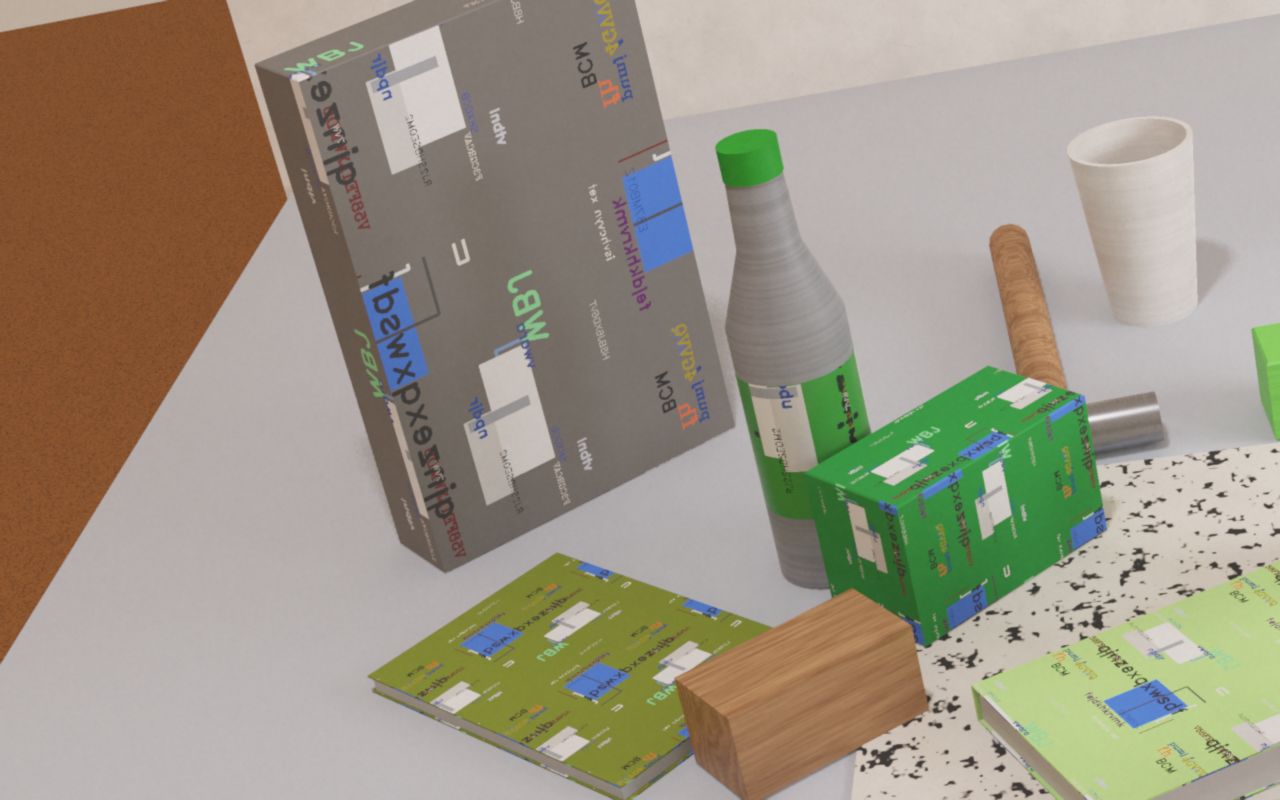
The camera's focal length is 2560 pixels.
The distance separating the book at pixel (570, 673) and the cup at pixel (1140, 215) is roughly 0.43 meters.
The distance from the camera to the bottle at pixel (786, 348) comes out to 1.23 meters.
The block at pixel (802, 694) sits 1.13 meters from the camera.
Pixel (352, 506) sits 1.49 meters from the camera.
